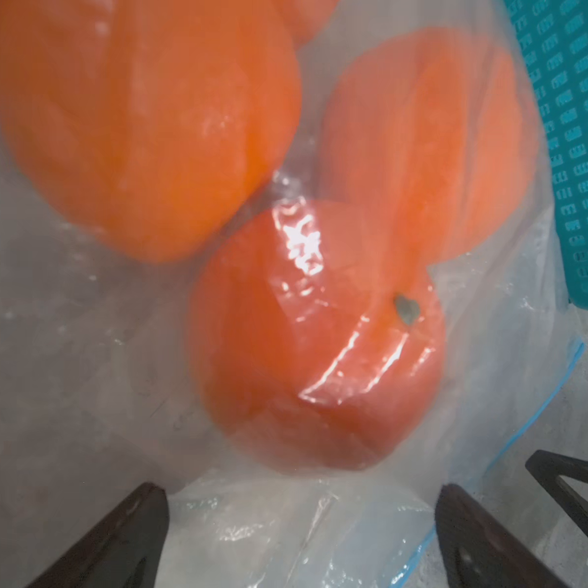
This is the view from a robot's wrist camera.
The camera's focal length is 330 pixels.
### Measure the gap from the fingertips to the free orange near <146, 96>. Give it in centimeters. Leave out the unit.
9.8

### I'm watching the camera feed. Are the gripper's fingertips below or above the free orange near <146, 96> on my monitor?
below

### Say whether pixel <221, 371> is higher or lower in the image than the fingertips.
higher

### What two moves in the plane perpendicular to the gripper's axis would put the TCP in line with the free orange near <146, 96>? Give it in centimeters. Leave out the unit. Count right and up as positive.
-3.0, 9.3

